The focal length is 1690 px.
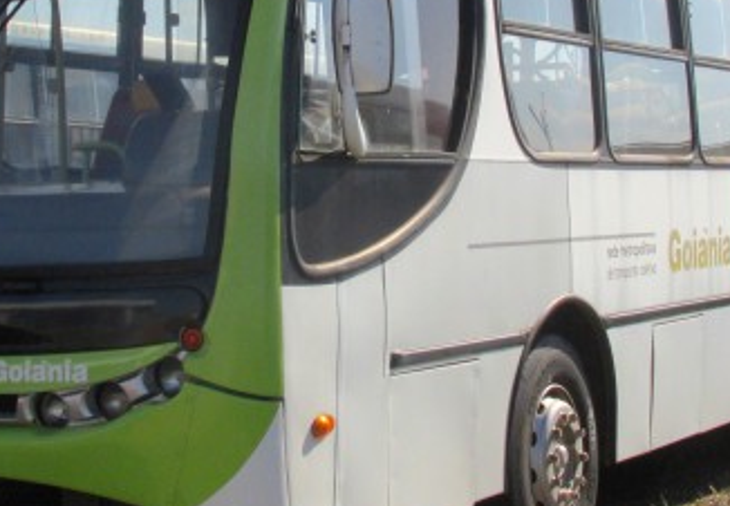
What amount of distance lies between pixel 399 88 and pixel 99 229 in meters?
1.34

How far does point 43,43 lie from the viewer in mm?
5513

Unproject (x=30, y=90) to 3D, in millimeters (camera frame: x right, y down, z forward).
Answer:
(-1092, -530, 5476)

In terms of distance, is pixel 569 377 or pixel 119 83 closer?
pixel 119 83

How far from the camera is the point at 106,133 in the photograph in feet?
17.5

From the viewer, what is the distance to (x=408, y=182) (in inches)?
232

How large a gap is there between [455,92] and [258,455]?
1.91m

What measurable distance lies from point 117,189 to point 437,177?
1359 millimetres

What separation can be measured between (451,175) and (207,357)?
154 centimetres

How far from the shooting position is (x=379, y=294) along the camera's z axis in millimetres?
5634

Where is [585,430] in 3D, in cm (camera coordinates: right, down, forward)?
(93, 75, 724)

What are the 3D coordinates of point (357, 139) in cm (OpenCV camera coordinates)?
(-2, -36, 535)

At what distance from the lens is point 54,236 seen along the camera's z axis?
206 inches

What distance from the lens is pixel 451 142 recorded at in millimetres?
6287

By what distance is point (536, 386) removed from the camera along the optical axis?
6760 millimetres

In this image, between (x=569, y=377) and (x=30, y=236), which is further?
(x=569, y=377)

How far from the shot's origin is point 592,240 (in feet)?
24.1

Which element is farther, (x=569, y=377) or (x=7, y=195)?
(x=569, y=377)

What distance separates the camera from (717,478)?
966cm

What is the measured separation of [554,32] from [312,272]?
2.39 meters

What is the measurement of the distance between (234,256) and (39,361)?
2.26ft
